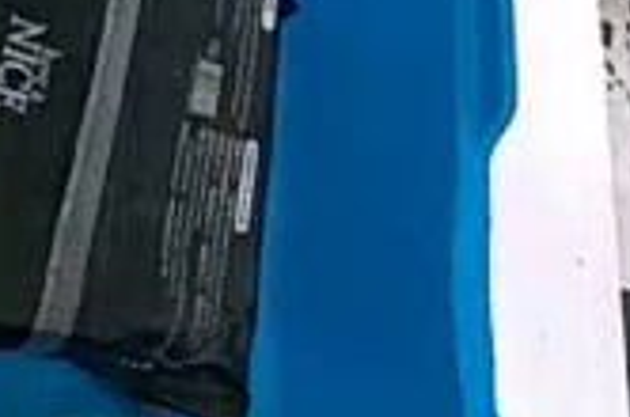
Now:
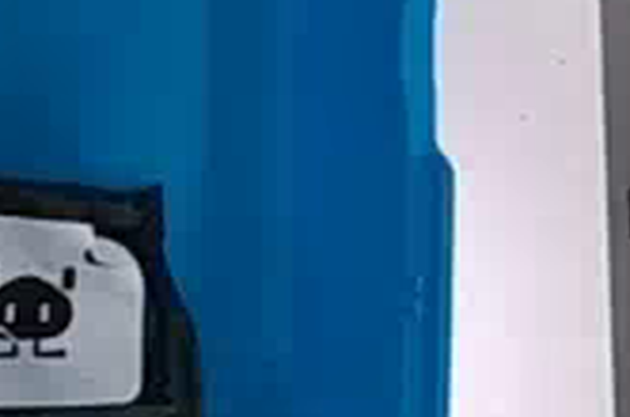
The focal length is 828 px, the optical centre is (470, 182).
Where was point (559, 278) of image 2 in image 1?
out of view
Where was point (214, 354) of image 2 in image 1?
out of view
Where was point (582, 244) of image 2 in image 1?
out of view
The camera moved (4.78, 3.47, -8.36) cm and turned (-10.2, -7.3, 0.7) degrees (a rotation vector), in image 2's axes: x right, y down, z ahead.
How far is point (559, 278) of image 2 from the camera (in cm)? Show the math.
In image 1: out of view, so can't triangulate
Depth by eye ≈ 43.7 cm
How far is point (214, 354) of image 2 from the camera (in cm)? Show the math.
In image 1: out of view, so can't triangulate
Depth by eye ≈ 30.6 cm
